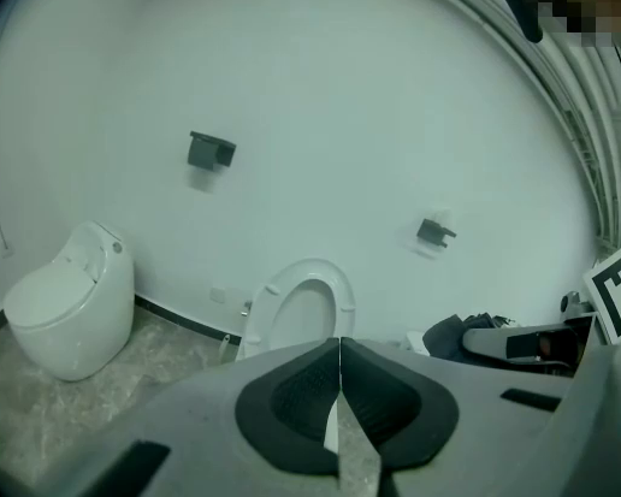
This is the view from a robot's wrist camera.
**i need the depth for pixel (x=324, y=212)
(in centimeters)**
Roughly 82.4 centimeters

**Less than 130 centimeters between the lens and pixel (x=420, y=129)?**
Yes

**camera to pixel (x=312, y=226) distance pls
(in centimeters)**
Roughly 84.5 centimeters

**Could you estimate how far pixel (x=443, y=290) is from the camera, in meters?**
Roughly 0.956 meters

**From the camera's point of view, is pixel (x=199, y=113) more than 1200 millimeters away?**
No

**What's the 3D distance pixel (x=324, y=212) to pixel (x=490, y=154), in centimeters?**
Roughly 105.9 centimeters

